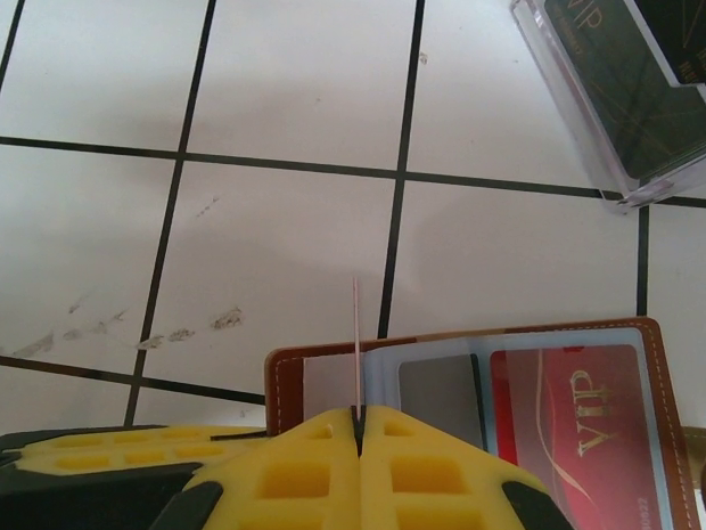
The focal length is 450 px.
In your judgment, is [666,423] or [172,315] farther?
[172,315]

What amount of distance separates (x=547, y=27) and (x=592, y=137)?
0.169ft

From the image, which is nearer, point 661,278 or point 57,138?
point 661,278

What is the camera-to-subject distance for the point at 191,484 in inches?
2.49

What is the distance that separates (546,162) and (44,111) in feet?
0.765

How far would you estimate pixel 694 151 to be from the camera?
152mm

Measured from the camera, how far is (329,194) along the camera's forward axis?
19.5cm

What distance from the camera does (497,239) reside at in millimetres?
185

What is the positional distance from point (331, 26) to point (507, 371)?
0.557ft

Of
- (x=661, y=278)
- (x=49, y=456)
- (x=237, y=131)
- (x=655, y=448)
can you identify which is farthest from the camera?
(x=237, y=131)

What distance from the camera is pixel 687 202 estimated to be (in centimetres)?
18.2

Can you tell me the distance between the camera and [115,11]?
0.221m

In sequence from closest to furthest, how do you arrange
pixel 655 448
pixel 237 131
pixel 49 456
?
1. pixel 49 456
2. pixel 655 448
3. pixel 237 131

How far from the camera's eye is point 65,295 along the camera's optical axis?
0.197m

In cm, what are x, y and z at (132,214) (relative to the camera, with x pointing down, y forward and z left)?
(-2.2, 20.1, 9.9)

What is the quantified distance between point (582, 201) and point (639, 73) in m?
0.049

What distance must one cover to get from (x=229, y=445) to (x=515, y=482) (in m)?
0.074

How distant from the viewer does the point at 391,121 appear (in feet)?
0.651

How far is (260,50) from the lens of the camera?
8.28 inches

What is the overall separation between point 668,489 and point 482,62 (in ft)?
0.596

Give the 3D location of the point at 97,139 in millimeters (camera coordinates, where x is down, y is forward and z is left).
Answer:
(-59, 209, 120)

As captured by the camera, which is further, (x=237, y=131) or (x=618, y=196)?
(x=237, y=131)

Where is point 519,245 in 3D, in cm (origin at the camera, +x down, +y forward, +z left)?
(-0.8, 18.4, -6.8)
